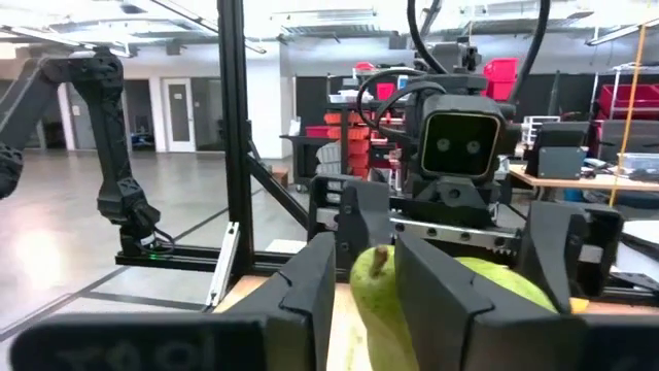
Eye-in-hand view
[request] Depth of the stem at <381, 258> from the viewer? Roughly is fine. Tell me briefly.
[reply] It's about 112 mm away.
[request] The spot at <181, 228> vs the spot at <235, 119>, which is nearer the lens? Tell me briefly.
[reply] Looks like the spot at <235, 119>.
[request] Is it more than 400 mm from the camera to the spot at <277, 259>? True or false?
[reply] True
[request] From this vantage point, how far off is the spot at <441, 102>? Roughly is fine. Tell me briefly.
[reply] About 213 mm.
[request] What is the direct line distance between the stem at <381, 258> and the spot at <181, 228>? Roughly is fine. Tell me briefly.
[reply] That's roughly 3178 mm.
